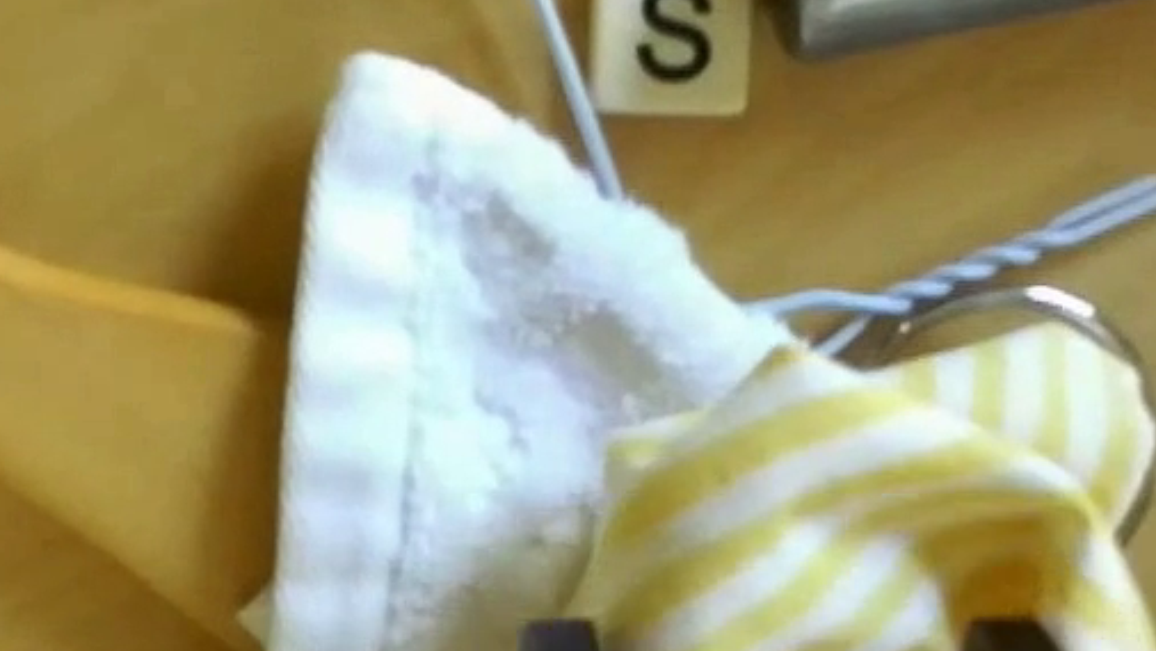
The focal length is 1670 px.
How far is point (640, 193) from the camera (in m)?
0.203
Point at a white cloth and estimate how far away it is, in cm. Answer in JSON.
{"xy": [483, 307], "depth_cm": 19.3}
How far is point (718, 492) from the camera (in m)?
0.174
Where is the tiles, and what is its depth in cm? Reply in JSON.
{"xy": [670, 28], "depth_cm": 19.6}
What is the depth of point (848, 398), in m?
0.172
